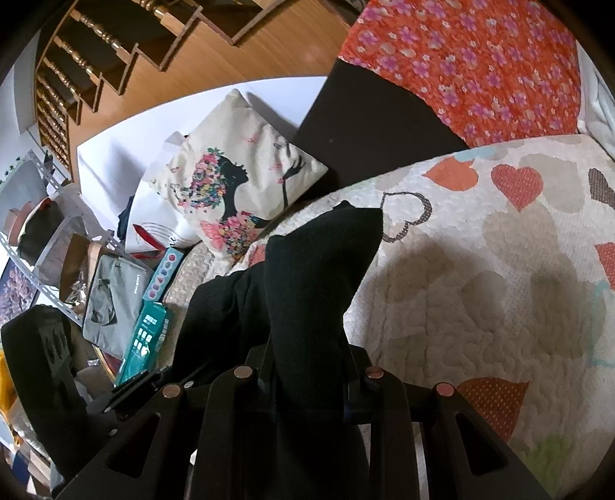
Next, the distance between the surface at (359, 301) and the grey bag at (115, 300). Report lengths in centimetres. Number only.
87
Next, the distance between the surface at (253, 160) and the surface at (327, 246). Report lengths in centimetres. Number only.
49
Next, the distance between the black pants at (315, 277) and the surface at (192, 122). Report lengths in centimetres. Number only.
85
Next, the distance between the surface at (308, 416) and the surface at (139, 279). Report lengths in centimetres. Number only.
85
